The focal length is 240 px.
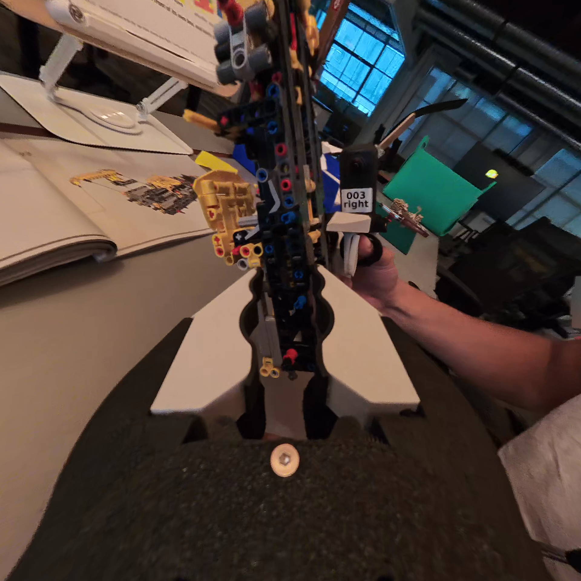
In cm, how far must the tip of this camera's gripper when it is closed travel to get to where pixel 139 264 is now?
17.8

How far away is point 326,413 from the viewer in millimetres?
210

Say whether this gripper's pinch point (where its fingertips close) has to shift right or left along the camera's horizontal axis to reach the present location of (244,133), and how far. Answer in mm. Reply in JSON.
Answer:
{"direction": "left", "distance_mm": 24}

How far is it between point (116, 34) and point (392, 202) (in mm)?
1319

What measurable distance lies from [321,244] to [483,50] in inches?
254.62

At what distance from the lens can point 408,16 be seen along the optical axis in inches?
174.54

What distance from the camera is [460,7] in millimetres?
3740

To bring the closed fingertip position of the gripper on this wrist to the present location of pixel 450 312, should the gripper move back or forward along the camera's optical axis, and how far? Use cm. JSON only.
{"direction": "forward", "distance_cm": 18.7}

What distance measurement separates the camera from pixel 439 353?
0.352 m

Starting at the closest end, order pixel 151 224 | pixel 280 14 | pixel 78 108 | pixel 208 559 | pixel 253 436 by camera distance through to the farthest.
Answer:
pixel 208 559, pixel 280 14, pixel 253 436, pixel 151 224, pixel 78 108

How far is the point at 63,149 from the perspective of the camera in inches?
11.59

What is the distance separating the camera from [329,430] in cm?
20.6

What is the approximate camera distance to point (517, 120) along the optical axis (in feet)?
16.203

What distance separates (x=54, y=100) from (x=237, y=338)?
1.699 feet

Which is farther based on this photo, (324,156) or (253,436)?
(324,156)

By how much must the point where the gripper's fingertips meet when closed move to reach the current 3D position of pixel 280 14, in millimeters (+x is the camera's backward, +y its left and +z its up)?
(43, 4, 110)

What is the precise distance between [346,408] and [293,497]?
2.9 cm

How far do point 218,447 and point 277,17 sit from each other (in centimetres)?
16.7

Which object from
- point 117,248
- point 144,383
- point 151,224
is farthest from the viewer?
point 151,224

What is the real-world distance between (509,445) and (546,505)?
7.6 centimetres

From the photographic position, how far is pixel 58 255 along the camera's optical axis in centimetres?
18.9

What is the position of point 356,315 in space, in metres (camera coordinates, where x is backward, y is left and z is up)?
(-0.095, -0.026, -0.010)

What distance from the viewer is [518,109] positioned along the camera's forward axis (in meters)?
4.621

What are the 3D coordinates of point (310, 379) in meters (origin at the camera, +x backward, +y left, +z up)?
(-0.251, -0.020, -0.091)

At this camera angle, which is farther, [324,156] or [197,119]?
[324,156]

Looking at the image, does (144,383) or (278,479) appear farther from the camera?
(144,383)

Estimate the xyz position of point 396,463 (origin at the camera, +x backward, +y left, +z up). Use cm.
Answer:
(-4.9, -2.1, -3.5)
